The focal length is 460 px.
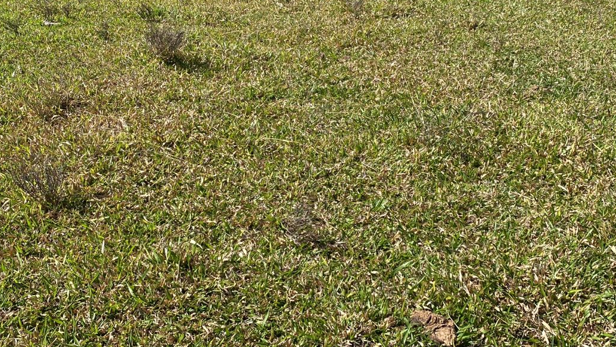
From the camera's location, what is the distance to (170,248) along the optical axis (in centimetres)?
325

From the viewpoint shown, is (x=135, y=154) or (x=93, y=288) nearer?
(x=93, y=288)

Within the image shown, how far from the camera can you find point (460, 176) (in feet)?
12.8

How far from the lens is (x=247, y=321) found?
9.10 feet

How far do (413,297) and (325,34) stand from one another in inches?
208

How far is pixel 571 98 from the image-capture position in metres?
5.10

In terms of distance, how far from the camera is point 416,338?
8.67 ft

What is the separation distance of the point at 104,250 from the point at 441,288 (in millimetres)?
2257

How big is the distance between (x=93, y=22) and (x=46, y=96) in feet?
11.3

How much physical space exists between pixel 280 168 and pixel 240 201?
0.54 metres

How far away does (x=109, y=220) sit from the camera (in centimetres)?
354

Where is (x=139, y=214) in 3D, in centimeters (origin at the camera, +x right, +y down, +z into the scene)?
(-129, 31, 360)

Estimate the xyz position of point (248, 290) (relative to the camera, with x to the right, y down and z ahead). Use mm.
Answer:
(-373, 728, 2947)

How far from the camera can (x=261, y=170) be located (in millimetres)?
4046

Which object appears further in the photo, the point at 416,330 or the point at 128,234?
the point at 128,234

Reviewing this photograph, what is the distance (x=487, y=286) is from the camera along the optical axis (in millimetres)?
2886

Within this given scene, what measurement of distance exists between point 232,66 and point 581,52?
16.0 feet

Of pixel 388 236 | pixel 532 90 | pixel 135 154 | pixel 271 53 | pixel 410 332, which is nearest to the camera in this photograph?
pixel 410 332

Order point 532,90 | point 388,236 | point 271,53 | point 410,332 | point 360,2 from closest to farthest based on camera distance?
point 410,332
point 388,236
point 532,90
point 271,53
point 360,2

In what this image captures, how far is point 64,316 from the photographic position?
282 cm

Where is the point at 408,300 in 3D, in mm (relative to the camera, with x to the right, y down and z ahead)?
(615, 768, 2842)

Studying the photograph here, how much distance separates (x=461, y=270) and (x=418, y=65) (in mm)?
3701

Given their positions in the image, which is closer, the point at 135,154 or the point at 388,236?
the point at 388,236
